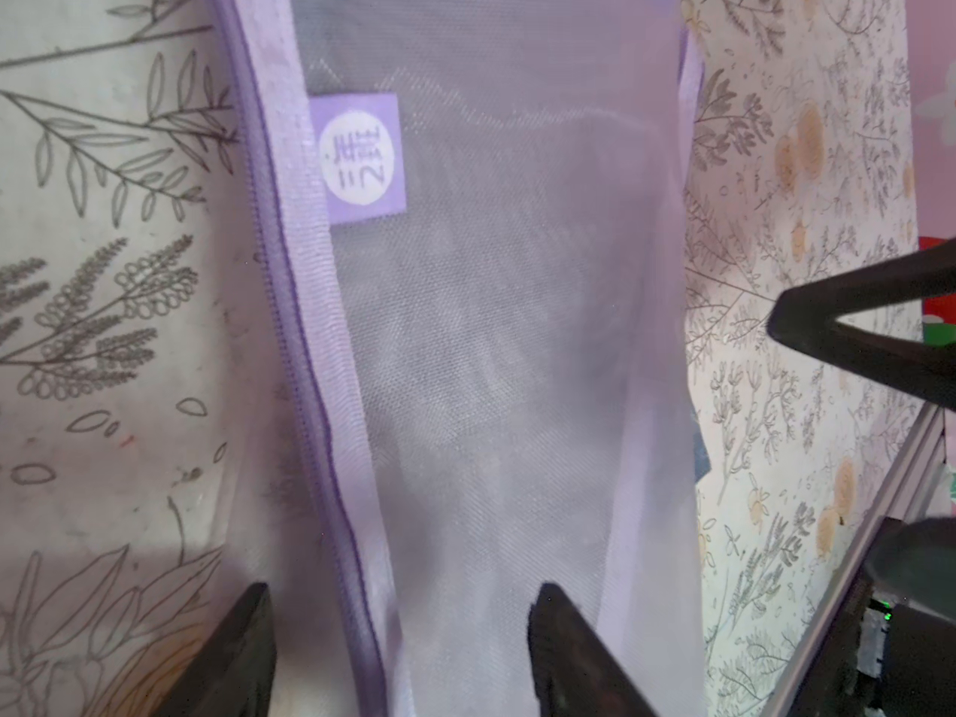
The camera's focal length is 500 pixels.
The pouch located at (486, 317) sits 2.3 inches from the gripper's fingertips.
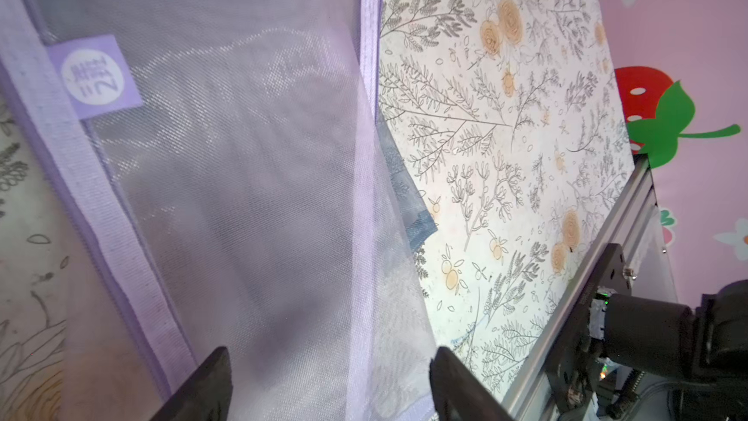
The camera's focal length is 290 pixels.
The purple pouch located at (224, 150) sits 3.4 inches from the gripper's fingertips.
